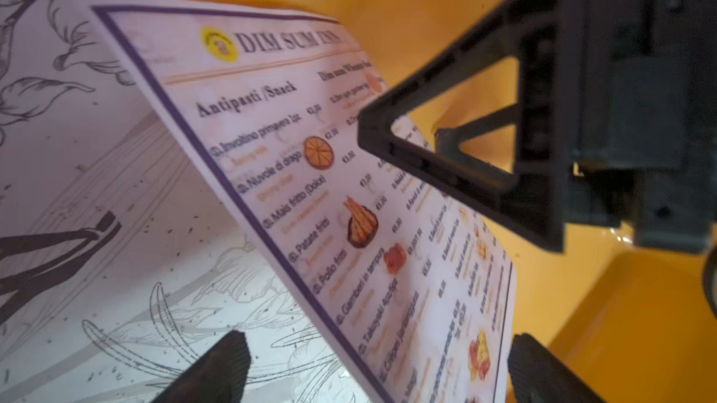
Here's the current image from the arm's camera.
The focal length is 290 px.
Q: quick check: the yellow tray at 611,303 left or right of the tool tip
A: right
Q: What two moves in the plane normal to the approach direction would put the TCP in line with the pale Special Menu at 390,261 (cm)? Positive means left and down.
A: -0.4, -1.1
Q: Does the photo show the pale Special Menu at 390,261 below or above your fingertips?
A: Above.
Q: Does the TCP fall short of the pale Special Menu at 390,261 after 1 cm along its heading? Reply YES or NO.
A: YES.
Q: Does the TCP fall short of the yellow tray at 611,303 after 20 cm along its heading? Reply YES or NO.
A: NO.
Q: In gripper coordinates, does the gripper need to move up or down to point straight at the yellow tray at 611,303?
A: down
